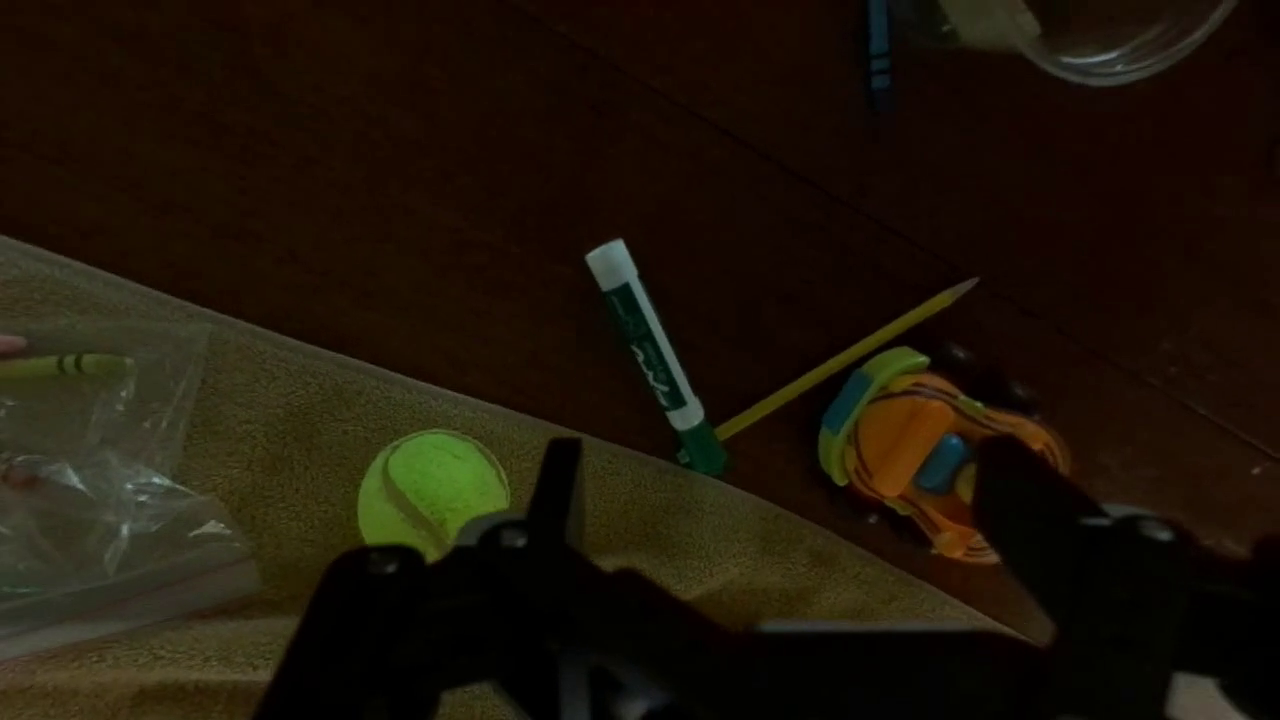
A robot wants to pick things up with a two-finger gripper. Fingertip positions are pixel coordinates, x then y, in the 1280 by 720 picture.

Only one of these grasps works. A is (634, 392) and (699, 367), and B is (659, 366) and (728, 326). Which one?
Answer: A

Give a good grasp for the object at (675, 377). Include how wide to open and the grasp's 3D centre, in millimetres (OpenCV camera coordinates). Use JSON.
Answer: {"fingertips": [[621, 378], [694, 342]], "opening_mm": 39, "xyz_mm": [6, -2, 347]}

